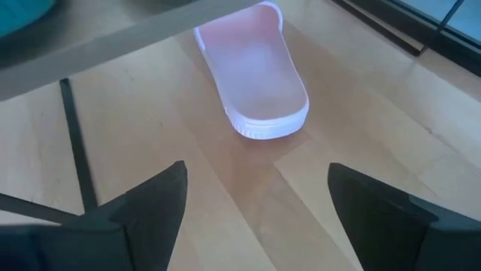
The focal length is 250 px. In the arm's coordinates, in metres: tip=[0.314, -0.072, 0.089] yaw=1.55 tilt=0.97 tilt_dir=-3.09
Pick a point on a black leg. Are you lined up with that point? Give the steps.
Black leg: at (87, 190)
Where the gripper would land if it went straight down: (266, 231)
Error right in the image ~ -0.160 m
Error up in the image ~ 0.035 m
Image right, in the arm's axes = (cos(yaw), sin(yaw)) = (cos(1.55), sin(1.55)) = (0.021, 1.000)
Image up, in the arm's axes = (-sin(yaw), cos(yaw)) = (-1.000, 0.021)
Move = error right * image right + error up * image up = -0.160 * (0.021, 1.000) + 0.035 * (-1.000, 0.021) = (-0.038, -0.159) m
New position = tip + move = (0.314, -0.072) + (-0.038, -0.159) = (0.276, -0.231) m
Length of the move = sqrt((-0.038)**2 + (-0.159)**2) = 0.163 m
Lined up (within 0.02 m)? 0.163 >= 0.02, so no
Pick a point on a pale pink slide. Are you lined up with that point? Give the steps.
Pale pink slide: at (241, 44)
Where the gripper would land if it went straight down: (266, 231)
Error right in the image ~ -0.017 m
Error up in the image ~ 0.195 m
Image right, in the arm's axes = (cos(yaw), sin(yaw)) = (cos(1.55), sin(1.55)) = (0.021, 1.000)
Image up, in the arm's axes = (-sin(yaw), cos(yaw)) = (-1.000, 0.021)
Move = error right * image right + error up * image up = -0.017 * (0.021, 1.000) + 0.195 * (-1.000, 0.021) = (-0.195, -0.013) m
New position = tip + move = (0.314, -0.072) + (-0.195, -0.013) = (0.119, -0.085) m
Length of the move = sqrt((-0.195)**2 + (-0.013)**2) = 0.195 m
Lined up (within 0.02 m)? 0.195 >= 0.02, so no
